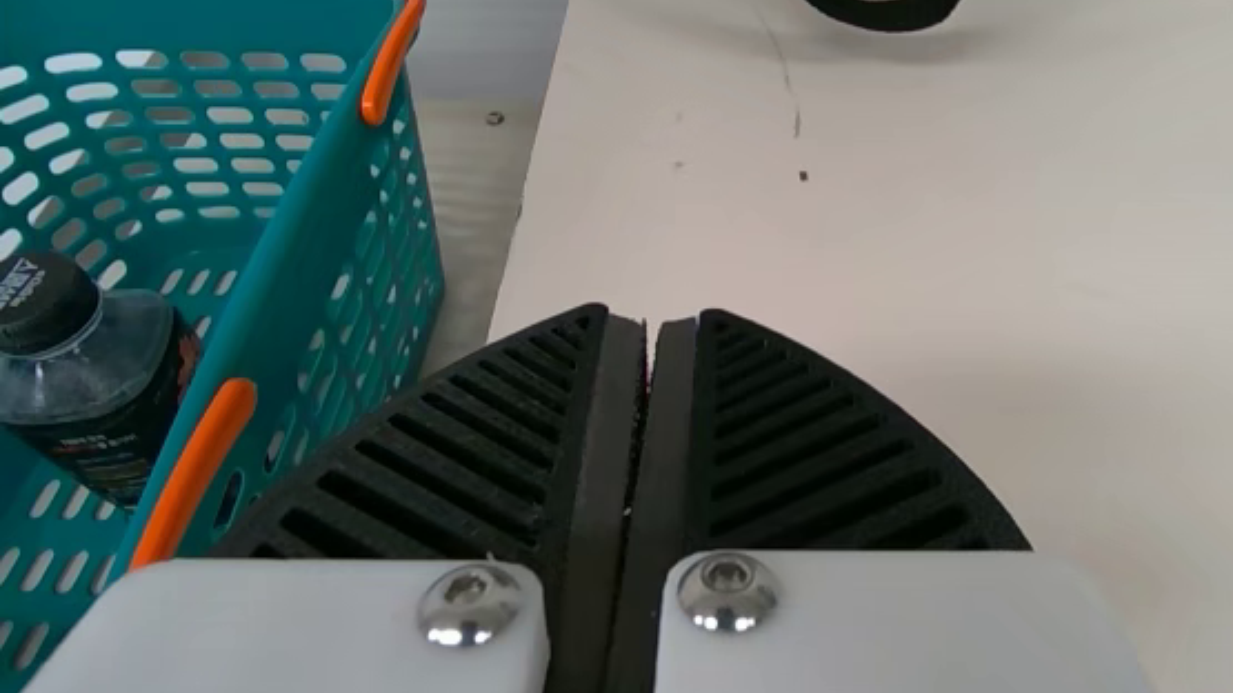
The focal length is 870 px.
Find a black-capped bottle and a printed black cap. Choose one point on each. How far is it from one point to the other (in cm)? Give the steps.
Black-capped bottle: pixel (96, 365), depth: about 34.2 cm
Printed black cap: pixel (47, 292), depth: about 32.6 cm
Difference across the image: about 3.1 cm
Depth difference = 34.2 - 32.6 = 1.6 cm
Total distance = sqrt(difference across the image^2 + depth difference^2) = sqrt(3.1^2 + 1.6^2) = 3.5 cm
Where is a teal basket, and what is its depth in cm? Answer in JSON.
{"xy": [205, 143], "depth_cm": 50.6}
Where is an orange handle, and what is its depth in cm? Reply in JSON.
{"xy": [234, 403], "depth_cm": 25.5}
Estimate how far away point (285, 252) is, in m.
0.29
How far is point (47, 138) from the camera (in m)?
0.47
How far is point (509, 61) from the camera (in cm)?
83.4
